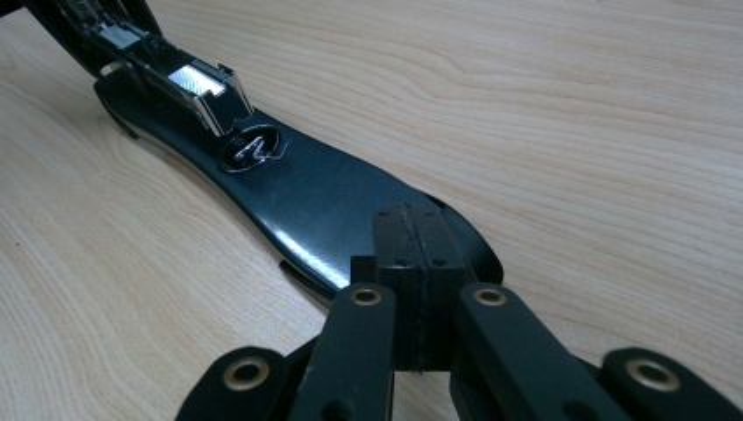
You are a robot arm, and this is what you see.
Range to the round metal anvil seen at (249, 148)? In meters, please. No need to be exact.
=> Somewhere near 0.17 meters.
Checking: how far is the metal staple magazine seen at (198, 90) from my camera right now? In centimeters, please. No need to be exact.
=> Maybe 15 centimeters.
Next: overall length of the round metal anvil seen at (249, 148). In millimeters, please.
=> Around 28 millimeters, longest side.
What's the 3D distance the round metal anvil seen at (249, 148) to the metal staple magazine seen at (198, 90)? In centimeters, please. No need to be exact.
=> Around 3 centimeters.
